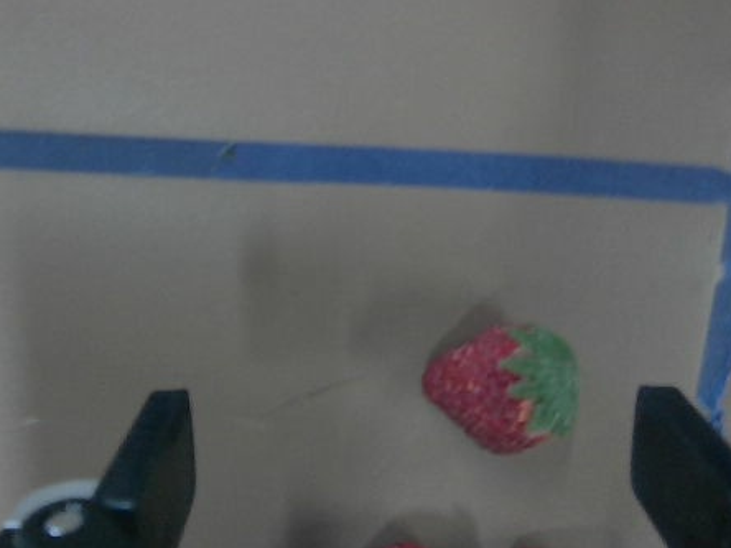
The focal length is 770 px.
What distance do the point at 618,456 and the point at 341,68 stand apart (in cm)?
13.4

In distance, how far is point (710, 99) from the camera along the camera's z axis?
19.8 cm

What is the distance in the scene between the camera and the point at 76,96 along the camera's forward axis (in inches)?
7.43

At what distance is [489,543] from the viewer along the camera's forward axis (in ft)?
0.751

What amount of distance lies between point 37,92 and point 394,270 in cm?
10.1

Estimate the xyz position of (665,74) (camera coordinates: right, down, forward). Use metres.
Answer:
(0.077, -0.051, 0.196)

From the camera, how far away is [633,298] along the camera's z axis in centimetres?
21.1

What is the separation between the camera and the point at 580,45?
0.193m

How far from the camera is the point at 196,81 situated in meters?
0.189

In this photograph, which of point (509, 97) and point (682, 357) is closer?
point (509, 97)

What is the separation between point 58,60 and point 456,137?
101 mm

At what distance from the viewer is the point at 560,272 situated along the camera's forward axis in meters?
0.208

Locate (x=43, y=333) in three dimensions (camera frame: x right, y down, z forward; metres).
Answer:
(-0.085, 0.016, 0.204)

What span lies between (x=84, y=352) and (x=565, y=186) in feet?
0.442

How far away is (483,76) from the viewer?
19.3 cm

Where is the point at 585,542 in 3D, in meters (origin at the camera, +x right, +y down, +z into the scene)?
(0.064, 0.078, 0.231)

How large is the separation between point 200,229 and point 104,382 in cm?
5.0

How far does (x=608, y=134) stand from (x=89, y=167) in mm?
133

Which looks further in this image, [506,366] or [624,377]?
[624,377]

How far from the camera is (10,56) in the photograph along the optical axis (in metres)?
0.185
